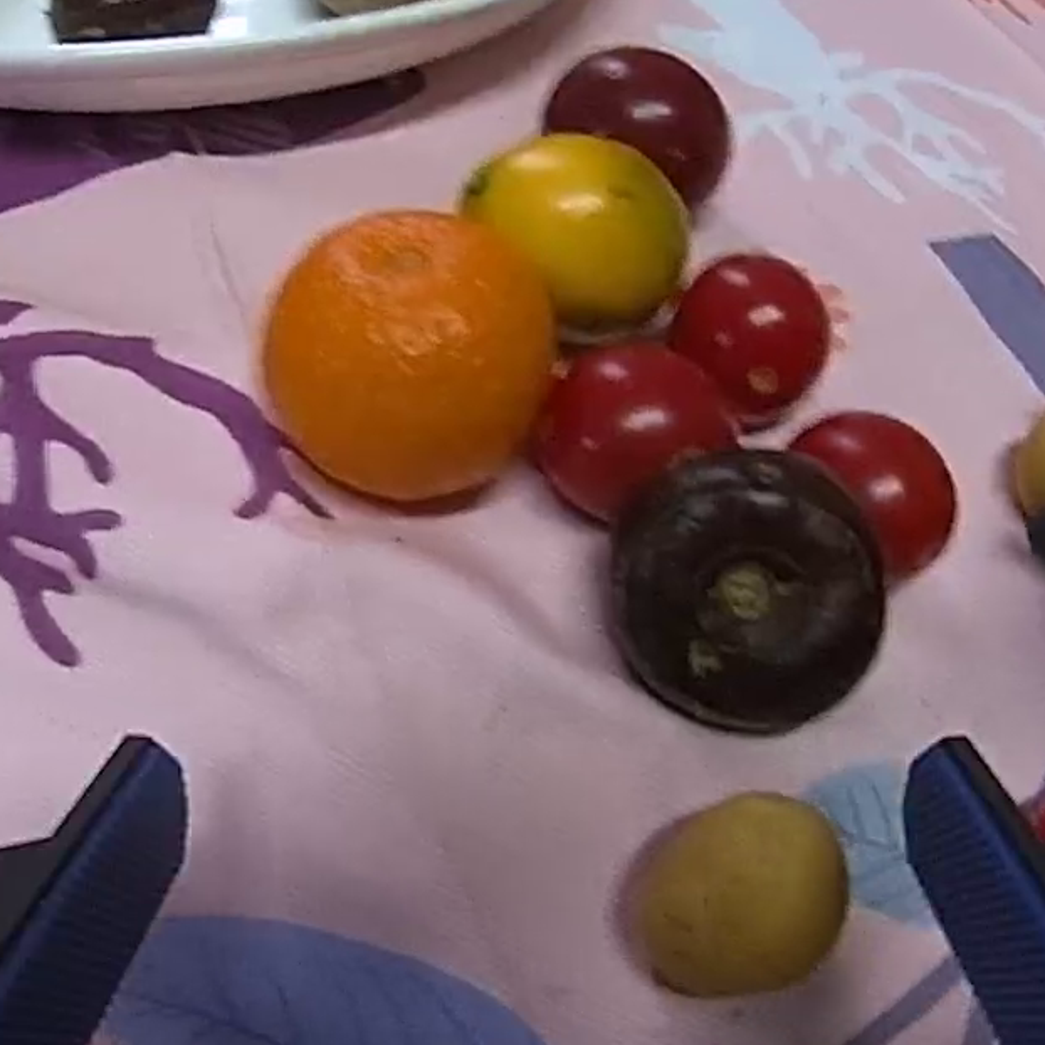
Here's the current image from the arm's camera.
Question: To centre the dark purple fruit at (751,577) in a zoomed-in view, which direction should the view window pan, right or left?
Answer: Right.

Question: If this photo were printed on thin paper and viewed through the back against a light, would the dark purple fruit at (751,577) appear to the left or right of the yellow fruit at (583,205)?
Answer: Left.

